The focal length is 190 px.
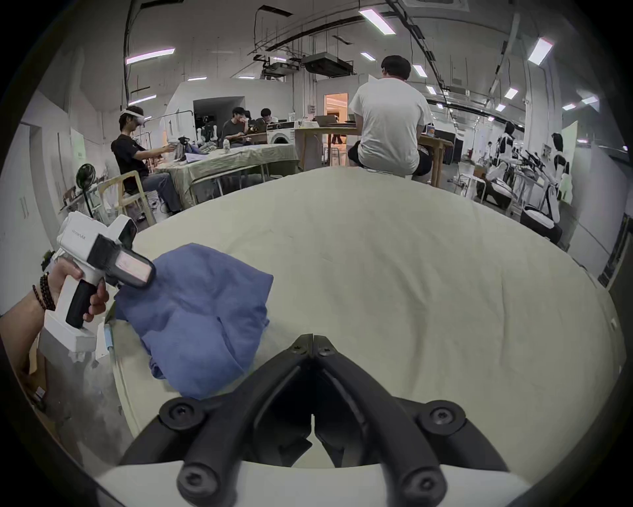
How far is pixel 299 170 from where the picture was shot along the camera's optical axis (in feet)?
6.27

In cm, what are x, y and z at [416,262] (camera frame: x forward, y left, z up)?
(30.9, -18.0, -1.5)

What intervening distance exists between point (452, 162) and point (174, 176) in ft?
26.72

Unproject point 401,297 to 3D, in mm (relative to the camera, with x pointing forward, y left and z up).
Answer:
(246, -121, -62)

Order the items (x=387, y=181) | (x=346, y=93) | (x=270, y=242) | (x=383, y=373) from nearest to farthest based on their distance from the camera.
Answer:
(x=383, y=373)
(x=270, y=242)
(x=387, y=181)
(x=346, y=93)

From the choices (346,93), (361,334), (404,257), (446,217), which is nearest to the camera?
(361,334)

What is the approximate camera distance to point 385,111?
869 mm

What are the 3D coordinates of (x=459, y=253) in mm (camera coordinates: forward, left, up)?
(328, -305, 1)

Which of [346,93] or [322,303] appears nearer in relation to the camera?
[322,303]

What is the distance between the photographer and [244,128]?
2678 millimetres

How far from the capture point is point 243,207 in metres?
0.53

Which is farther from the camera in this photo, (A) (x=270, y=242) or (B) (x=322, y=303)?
(A) (x=270, y=242)

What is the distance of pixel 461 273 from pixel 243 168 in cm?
154.2

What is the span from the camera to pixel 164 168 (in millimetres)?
1289

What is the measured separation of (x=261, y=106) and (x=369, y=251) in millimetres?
7249

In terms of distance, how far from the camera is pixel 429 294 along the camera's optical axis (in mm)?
246

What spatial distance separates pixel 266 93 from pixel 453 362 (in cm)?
770.2

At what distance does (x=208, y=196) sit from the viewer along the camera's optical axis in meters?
1.30

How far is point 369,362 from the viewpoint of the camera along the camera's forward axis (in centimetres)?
17.4

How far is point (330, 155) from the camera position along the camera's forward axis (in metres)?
2.50

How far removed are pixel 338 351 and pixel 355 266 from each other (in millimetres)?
149

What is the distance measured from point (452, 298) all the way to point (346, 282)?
0.560ft

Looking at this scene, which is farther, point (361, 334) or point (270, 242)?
point (270, 242)
